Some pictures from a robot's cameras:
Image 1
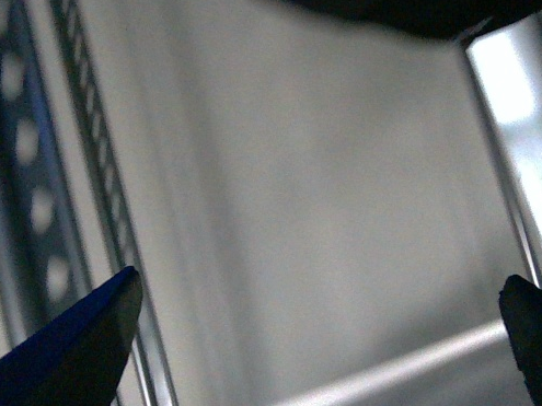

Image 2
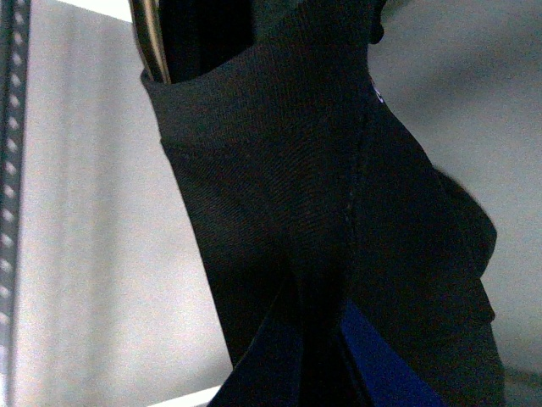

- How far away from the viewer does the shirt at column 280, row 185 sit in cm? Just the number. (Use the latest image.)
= 7.5
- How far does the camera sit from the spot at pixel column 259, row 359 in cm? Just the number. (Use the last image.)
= 6.2
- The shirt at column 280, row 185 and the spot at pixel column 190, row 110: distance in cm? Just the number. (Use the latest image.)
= 3.2
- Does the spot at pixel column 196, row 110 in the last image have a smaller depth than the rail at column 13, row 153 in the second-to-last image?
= Yes.
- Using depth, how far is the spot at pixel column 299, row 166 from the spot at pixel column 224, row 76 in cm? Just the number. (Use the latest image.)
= 2.7
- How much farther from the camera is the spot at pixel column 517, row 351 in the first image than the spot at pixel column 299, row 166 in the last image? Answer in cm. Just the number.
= 2.1
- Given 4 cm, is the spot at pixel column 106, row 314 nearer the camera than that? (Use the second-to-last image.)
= No.
